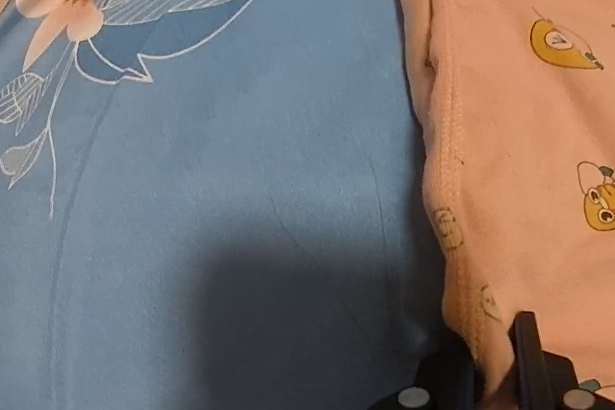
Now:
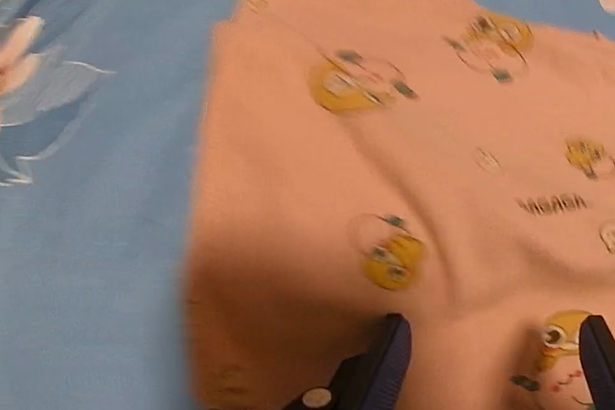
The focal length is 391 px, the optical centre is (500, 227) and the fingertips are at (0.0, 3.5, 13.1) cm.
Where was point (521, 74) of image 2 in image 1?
out of view
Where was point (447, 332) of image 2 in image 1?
out of view
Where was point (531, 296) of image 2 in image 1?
out of view
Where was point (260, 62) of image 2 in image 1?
[473, 6]
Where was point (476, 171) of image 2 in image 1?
out of view
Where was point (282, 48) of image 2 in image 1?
out of view
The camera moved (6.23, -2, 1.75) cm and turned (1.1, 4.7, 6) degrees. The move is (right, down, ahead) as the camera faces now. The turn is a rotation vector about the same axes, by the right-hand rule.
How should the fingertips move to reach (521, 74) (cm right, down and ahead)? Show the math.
Match in image 1: out of view, so can't triangulate
Depth ≈ 19.3 cm
Right of the camera ≈ 1.1 cm
Down from the camera ≈ -8.0 cm
From the fingertips = (right, down, depth) - fingertips = (1.1, -8.0, 19.3) - (0.0, 3.5, 13.1) = (1.1, -11.5, 6.2) cm
Is that point where the fingertips would close? no
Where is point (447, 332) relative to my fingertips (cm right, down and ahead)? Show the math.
Match in image 1: out of view, so can't triangulate
Depth ≈ 12.9 cm
Right of the camera = (x - centre x) · depth / focal length = (447 - 500) · 12.9 / 391 = -1.7 cm
Down from the camera = (y - centre y) · depth / focal length = (332 - 227) · 12.9 / 391 = 3.5 cm
From the fingertips = (right, down, depth) - fingertips = (-1.7, 3.5, 12.9) - (0.0, 3.5, 13.1) = (-1.7, 0.0, -0.2) cm
Is that point where the fingertips would close? yes
